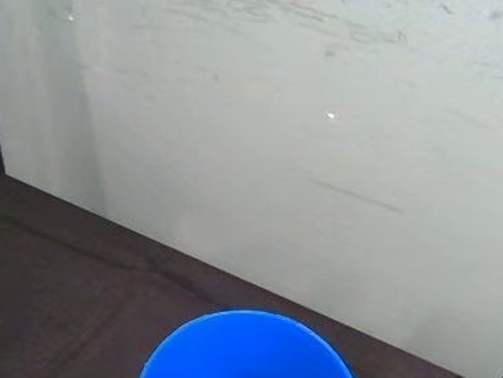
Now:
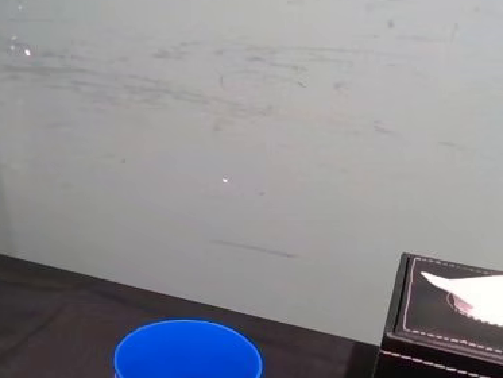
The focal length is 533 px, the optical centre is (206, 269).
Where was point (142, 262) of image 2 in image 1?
[228, 190]
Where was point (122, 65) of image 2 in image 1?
out of view
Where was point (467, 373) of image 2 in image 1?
out of view
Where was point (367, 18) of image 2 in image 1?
out of view
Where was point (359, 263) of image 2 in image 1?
[477, 232]
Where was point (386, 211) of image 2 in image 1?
out of view
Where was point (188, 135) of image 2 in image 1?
[293, 57]
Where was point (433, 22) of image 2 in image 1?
out of view
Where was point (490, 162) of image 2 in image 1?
out of view
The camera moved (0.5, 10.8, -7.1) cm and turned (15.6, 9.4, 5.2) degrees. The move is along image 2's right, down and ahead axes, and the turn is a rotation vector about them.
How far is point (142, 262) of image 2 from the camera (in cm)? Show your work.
Match in image 1: (228, 190)
Lens distortion: small
Without the rotation = (228, 190) rotated by (-15.6, -9.4, -5.2) degrees = (139, 338)
Parallax in y = 338 - 262 = 76 px
Pixels from centre = 338 - 269 = 69 px
Depth = (focal length × move down - pixels from centre × move ahead) / parallax = (533 × 10.8 - 69 × (-7.1)) / 76 = (5756.4 - (-489.9)) / 76 = 6246.3 / 76 = 82.2 cm
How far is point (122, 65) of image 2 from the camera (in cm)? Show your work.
Match in image 1: out of view, so can't triangulate
Estimated depth ≈ 71.4 cm
